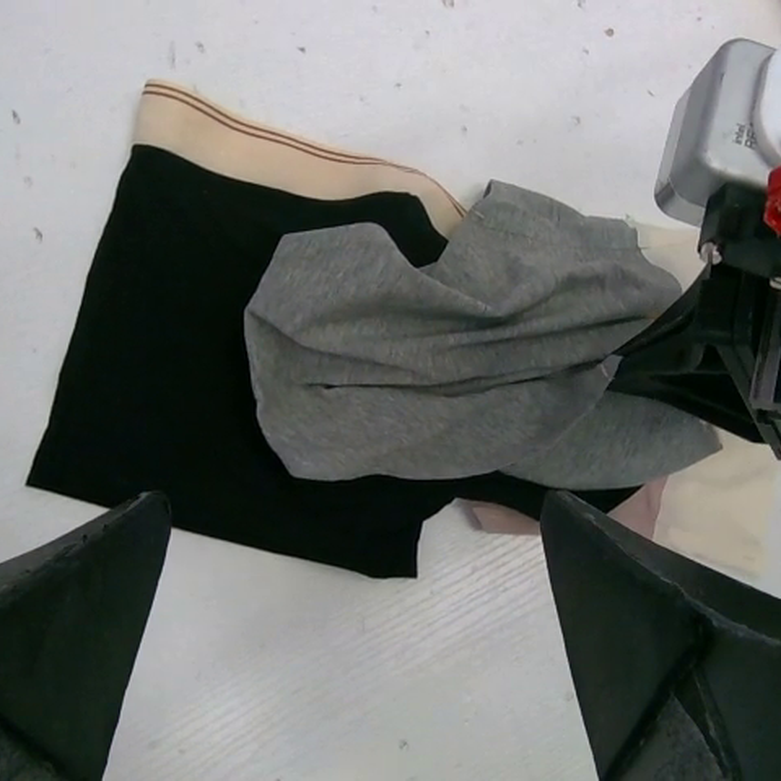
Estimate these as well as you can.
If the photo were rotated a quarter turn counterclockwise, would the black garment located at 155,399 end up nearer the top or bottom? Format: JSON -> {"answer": "bottom"}
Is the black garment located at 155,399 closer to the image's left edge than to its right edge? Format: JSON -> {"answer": "yes"}
